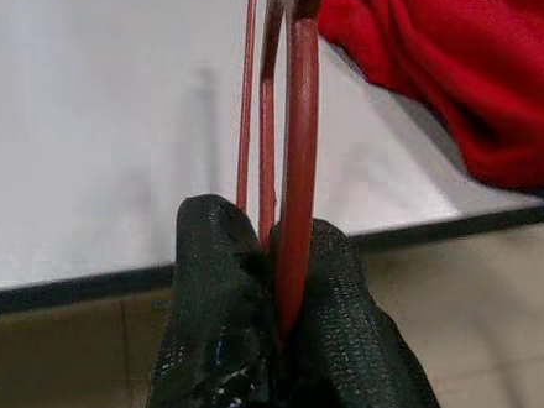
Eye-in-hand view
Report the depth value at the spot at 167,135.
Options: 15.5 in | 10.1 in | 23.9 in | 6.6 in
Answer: 10.1 in
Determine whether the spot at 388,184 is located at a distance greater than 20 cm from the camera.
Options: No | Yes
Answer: Yes
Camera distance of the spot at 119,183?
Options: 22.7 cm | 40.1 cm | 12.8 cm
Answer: 22.7 cm
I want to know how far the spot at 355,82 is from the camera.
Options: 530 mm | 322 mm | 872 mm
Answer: 322 mm
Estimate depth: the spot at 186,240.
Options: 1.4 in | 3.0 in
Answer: 3.0 in
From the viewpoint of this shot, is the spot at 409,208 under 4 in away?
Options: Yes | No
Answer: No
